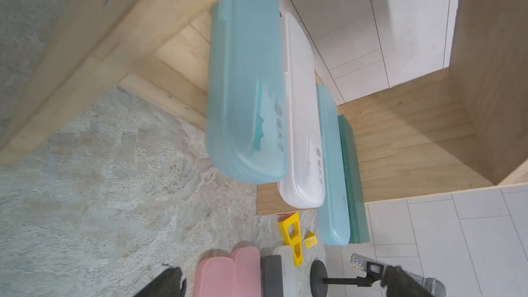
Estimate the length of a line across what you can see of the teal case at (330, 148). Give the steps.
Physical size ≈ 20.7 cm
Edges: (328, 92), (334, 245)
Apparent size = √((334 − 328)² + (245 − 92)²) = 153 px
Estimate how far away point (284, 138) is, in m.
0.175
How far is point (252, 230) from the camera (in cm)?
46.1
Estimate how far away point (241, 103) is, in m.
0.141
